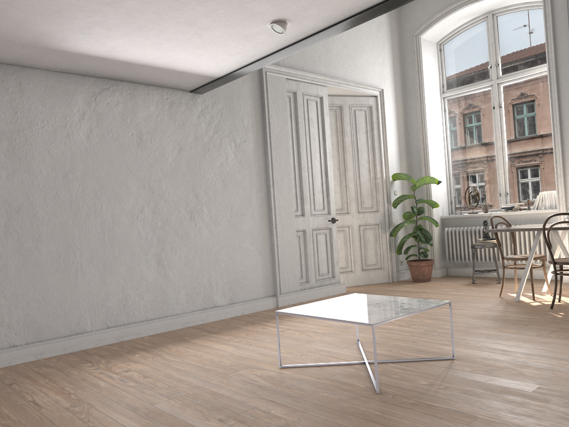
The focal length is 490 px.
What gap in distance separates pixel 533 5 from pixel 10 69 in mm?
6604

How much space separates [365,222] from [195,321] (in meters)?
3.22

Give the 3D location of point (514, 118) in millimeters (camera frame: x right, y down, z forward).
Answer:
(3340, -1435, 7145)

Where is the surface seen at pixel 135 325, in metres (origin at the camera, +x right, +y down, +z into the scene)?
(-1.41, 1.02, 4.68)

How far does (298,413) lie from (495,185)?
233 inches

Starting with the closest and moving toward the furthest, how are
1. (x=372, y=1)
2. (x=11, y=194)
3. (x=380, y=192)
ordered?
(x=372, y=1) < (x=11, y=194) < (x=380, y=192)

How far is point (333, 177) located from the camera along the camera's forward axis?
671 cm

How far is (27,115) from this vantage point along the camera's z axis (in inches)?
164

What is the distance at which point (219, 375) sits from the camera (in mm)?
3338

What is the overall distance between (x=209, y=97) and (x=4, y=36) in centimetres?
222

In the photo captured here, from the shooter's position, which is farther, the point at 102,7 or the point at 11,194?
the point at 11,194

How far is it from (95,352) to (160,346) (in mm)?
550

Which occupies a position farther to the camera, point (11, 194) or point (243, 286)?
point (243, 286)

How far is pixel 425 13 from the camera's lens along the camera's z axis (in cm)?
757

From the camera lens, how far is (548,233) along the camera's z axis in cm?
473

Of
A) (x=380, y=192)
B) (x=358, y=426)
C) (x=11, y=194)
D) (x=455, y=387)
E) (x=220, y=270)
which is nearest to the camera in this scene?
(x=358, y=426)

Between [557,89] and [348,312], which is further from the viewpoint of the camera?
[557,89]

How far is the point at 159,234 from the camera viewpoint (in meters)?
4.93

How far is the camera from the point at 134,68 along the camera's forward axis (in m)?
4.40

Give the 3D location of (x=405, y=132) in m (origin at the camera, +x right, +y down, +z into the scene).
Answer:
(1.94, -1.36, 7.88)

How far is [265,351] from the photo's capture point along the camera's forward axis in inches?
153

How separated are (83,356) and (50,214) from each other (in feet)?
4.08

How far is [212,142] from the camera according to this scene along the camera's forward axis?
5407 mm
